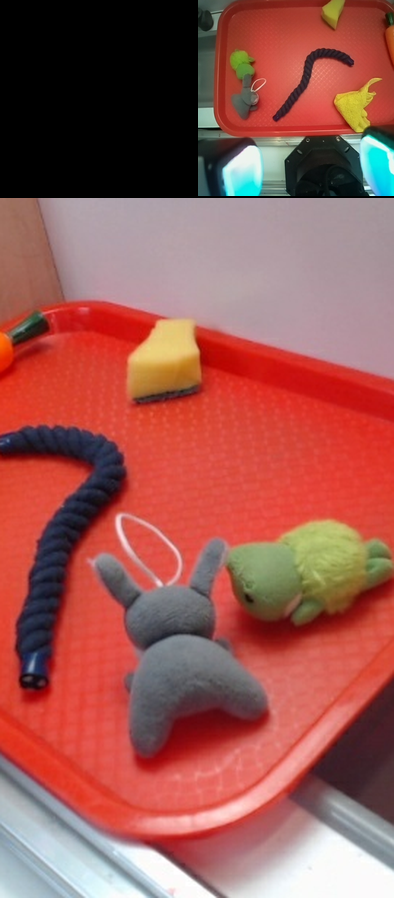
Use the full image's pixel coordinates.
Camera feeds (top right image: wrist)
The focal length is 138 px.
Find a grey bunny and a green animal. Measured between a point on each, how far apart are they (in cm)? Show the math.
Grey bunny: at (244, 100), depth ≈ 25.6 cm
Green animal: at (242, 64), depth ≈ 26.0 cm
Offset across the image ≈ 6.9 cm
Depth offset = 26.0 - 25.6 = 0.4 cm
Total distance = sqrt(offset across the image^2 + depth offset^2) = sqrt(6.9^2 + 0.4^2) = 6.9 cm
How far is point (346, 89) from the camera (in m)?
0.288
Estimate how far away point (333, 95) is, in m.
0.286
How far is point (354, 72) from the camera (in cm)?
29.0
